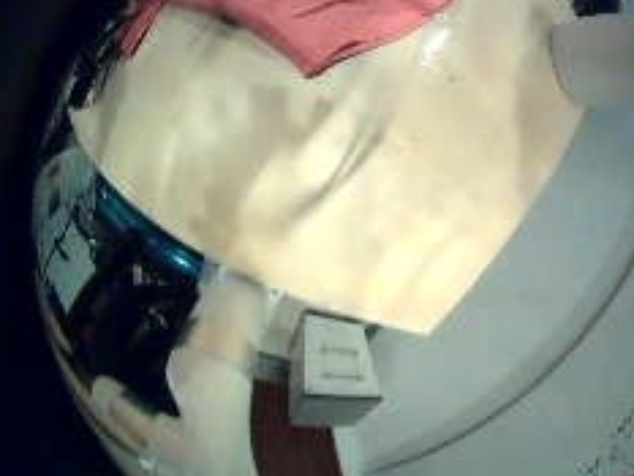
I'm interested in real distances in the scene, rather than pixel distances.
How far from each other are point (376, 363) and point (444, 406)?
0.536 m

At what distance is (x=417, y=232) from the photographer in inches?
9.85

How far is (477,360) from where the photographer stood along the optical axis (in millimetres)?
536

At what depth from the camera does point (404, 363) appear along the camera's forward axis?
35.33 inches

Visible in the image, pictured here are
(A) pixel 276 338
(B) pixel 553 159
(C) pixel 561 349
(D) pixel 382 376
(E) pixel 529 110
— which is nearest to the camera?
(E) pixel 529 110

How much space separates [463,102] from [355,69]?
0.137 metres

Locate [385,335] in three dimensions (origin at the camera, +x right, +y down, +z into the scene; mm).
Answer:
(367, 597, 1120)

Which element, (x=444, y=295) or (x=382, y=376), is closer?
(x=444, y=295)

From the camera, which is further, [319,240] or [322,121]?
[319,240]

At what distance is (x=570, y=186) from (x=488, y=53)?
2.348 ft

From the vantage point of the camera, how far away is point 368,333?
4.272ft

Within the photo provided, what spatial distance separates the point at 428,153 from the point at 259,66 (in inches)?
8.50

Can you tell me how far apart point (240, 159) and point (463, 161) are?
0.887 ft

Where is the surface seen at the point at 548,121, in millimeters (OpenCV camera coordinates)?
(341, -193, 145)

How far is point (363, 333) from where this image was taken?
118.7 cm

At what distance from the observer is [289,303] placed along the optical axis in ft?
4.186

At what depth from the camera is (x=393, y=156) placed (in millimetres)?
210

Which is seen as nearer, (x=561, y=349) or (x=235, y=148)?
(x=235, y=148)

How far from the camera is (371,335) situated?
4.101 ft

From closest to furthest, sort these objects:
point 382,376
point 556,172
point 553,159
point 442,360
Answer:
point 553,159
point 556,172
point 442,360
point 382,376

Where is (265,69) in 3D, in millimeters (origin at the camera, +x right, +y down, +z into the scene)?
(-70, -170, 182)

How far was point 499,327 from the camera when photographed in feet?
1.637

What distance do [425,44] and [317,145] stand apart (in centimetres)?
17.3
